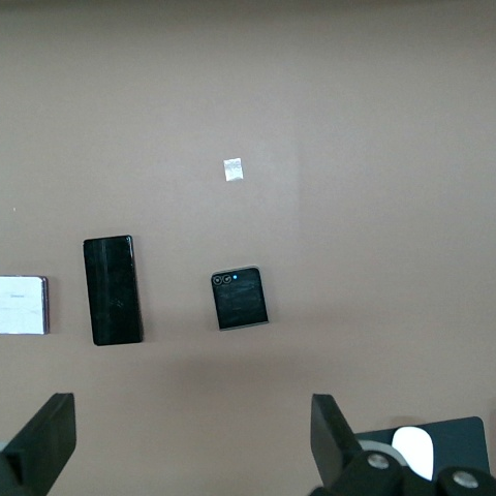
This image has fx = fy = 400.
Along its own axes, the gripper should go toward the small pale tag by 1.1 inches right and 5.6 inches up.
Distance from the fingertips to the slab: 17.4 inches.
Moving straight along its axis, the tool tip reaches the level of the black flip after 16.2 inches.
